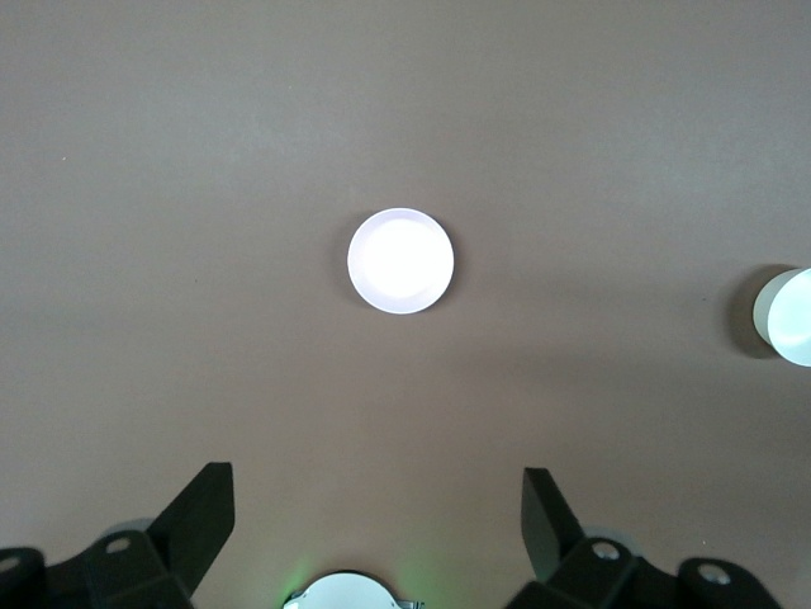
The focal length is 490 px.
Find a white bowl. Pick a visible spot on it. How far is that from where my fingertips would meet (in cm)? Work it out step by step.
Where the fingertips would meet: at (378, 495), depth ≈ 16.4 cm
White bowl: at (401, 253), depth ≈ 58.8 cm
Ahead = object depth - fingertip depth = 58.8 - 16.4 = 42.4 cm
Right of the fingertips ≈ 0.0 cm
Down from the fingertips ≈ -13.0 cm
Total distance = √(ahead² + right² + down²) = √(42.4² + 0.0² + (-13.0)²) = 44.3 cm
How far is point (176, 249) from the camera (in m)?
0.599
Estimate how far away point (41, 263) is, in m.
0.607
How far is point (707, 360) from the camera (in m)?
0.609
